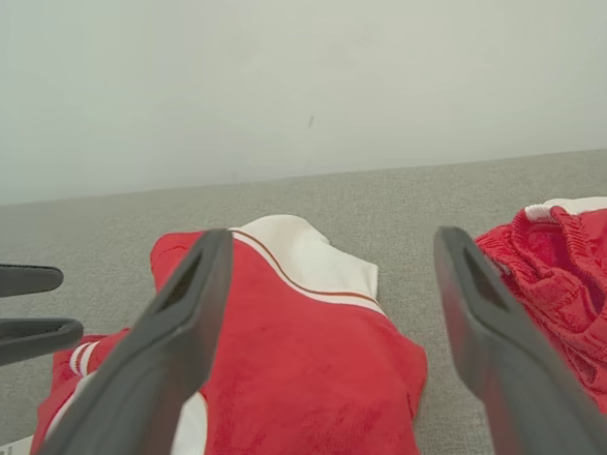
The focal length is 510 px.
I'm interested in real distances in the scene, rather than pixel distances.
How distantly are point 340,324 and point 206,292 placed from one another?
178mm

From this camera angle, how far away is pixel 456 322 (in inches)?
3.47

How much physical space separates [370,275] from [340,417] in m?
0.109

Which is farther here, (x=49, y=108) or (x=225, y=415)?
(x=49, y=108)

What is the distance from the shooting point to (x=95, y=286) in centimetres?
38.7

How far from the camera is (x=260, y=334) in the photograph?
0.246 meters

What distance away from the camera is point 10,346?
171 mm

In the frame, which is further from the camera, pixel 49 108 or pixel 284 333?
pixel 49 108

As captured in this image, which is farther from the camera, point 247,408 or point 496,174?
point 496,174

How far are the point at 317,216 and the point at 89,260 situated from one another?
0.184m

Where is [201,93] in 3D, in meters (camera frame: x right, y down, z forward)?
(-0.127, -0.167, 0.634)

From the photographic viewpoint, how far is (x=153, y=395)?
74mm

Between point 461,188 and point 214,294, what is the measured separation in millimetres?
380

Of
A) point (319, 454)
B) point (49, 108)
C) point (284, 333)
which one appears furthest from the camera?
point (49, 108)

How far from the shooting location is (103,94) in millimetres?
649

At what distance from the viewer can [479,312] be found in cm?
8.3

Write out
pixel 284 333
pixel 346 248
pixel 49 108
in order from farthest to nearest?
pixel 49 108 > pixel 346 248 > pixel 284 333

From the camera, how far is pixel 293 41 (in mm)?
584

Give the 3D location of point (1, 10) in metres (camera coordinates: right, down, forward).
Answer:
(-0.359, -0.258, 0.607)

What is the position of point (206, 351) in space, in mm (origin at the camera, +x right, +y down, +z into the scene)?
(-16, 21, 89)

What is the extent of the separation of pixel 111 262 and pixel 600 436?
39.8 centimetres

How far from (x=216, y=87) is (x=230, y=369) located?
18.35 inches

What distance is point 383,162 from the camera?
2.161 feet
